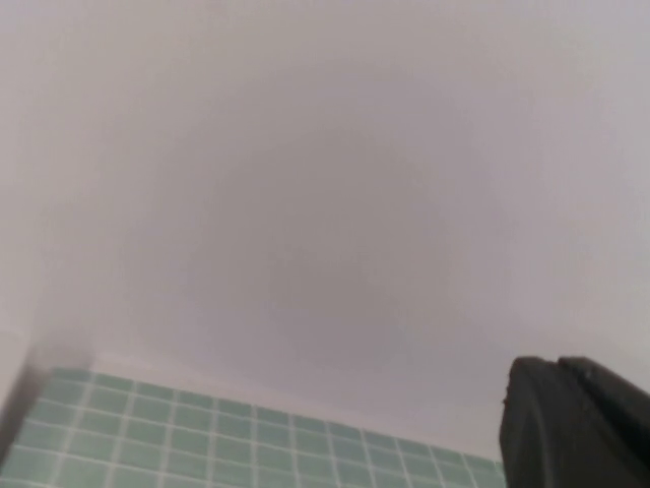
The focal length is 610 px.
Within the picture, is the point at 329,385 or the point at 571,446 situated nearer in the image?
the point at 571,446

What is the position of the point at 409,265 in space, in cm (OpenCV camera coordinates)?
(10.2, 1.5, 68.7)

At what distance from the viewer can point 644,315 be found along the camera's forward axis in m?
0.739

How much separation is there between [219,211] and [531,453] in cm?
56.8

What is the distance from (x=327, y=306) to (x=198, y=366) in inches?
6.68

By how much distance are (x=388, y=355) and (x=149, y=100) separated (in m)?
0.390

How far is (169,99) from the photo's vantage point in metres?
0.590

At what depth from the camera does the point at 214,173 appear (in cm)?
62.6

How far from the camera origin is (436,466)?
29.42 inches

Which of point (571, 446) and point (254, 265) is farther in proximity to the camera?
point (254, 265)

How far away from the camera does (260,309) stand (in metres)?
0.697

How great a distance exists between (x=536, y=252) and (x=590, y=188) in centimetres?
8.8

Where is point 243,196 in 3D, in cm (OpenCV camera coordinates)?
(-7.8, -5.8, 63.8)

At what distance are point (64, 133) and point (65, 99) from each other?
0.034 meters

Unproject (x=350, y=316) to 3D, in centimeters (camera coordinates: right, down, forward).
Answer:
(3.7, 7.4, 70.8)

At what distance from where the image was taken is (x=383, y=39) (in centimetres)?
58.0

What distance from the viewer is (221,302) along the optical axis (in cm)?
69.1

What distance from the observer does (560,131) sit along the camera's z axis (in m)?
0.635

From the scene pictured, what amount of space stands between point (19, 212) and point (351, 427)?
452 millimetres

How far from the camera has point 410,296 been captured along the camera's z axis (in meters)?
0.702
